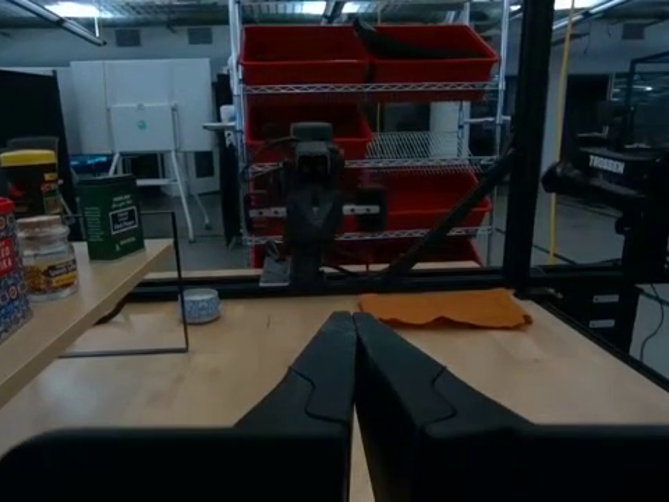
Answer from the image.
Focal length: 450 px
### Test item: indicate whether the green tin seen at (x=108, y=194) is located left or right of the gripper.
Left.

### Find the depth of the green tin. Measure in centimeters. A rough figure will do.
44 cm.

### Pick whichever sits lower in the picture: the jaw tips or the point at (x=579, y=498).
The point at (x=579, y=498).

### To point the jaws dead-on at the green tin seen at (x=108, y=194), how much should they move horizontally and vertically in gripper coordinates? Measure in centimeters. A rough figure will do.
Left: 21 cm; down: 4 cm.

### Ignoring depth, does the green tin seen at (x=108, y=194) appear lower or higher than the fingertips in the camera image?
Higher.

